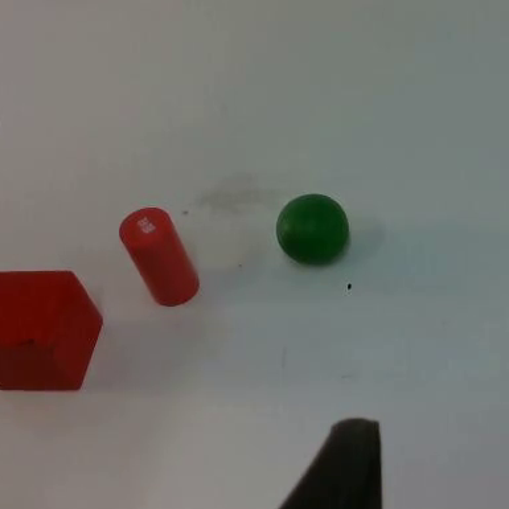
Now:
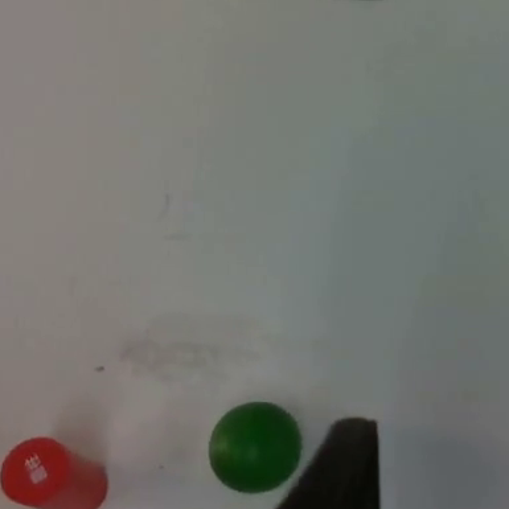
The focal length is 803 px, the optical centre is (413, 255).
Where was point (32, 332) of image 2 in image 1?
[128, 197]
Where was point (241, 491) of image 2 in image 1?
[304, 262]
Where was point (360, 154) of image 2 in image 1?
[372, 63]
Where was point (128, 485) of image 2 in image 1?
[215, 280]
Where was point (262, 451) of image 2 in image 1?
[317, 219]
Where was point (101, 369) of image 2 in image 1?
[184, 213]
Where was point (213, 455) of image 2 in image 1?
[280, 234]
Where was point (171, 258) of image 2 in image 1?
[231, 142]
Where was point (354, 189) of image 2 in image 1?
[370, 84]
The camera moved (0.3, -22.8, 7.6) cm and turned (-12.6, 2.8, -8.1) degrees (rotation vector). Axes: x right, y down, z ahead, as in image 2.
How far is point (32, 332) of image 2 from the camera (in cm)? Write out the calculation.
Same point in image 1: (128, 197)
Lens distortion: small
Corrected for the turn = (128, 197) rotated by (12.6, -2.8, 8.1) degrees = (93, -35)
Disparity in y = -35 − 332 = -367 px
Pixels from centre = -35 − 255 = -290 px
Depth = (focal length × move down − pixels from centre × move ahead) ÷ disparity = (803 × (-22.8) − (-290) × 7.6) ÷ (-367) = (-18308.4 − (-2204)) ÷ (-367) = -16104.4 ÷ (-367) = 43.9 cm
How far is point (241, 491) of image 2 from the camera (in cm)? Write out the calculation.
Same point in image 1: (304, 262)
Lens distortion: small
Corrected for the turn = (304, 262) rotated by (12.6, -2.8, 8.1) degrees = (273, 64)
Disparity in y = 64 − 491 = -427 px
Pixels from centre = 64 − 255 = -191 px
Depth = (focal length × move down − pixels from centre × move ahead) ÷ disparity = (803 × (-22.8) − (-191) × 7.6) ÷ (-427) = (-18308.4 − (-1451.6)) ÷ (-427) = -16856.8 ÷ (-427) = 39.5 cm
